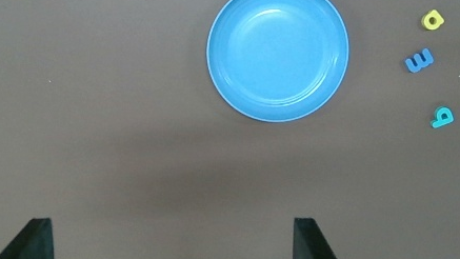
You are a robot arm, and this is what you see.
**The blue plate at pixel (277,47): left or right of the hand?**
Hmm, right.

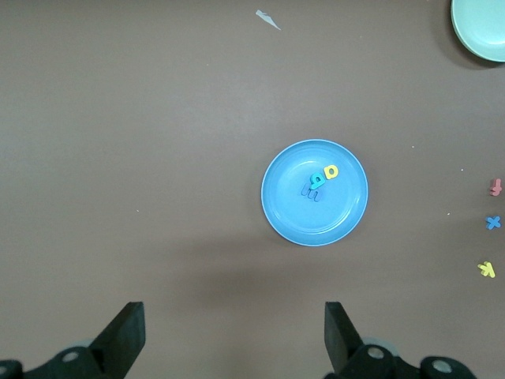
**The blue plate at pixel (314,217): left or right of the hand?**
Hmm, right.

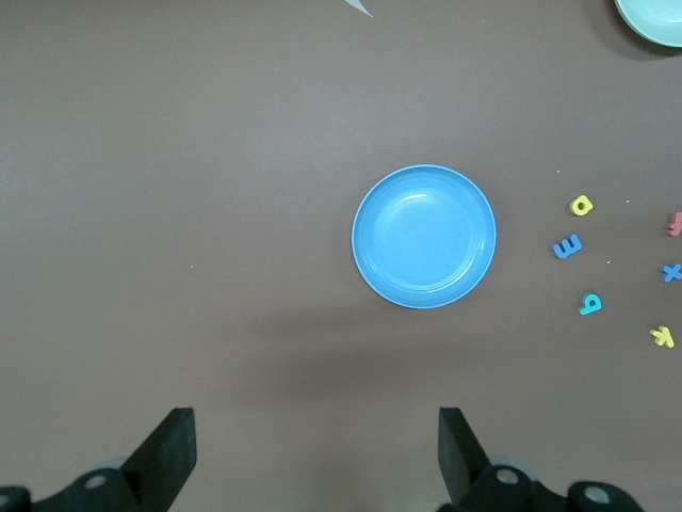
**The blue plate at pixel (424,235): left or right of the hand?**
Hmm, right.

